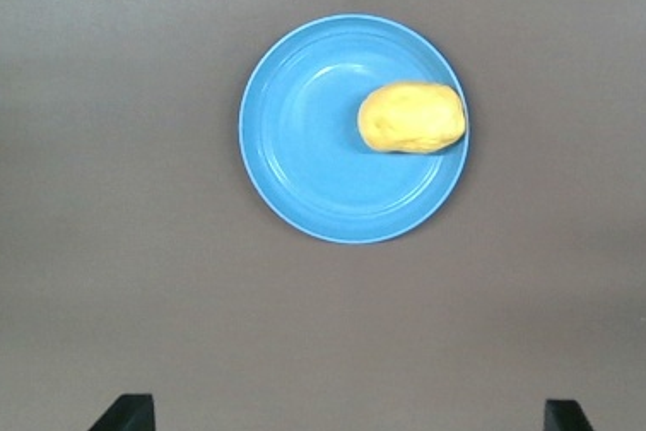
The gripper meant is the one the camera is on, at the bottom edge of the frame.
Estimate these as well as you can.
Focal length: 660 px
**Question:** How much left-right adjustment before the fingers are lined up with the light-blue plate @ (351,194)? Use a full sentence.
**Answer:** The horizontal offset in the image from the tool tip to the light-blue plate @ (351,194) is 28 millimetres to the left.

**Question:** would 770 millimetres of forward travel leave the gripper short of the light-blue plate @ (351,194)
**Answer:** no

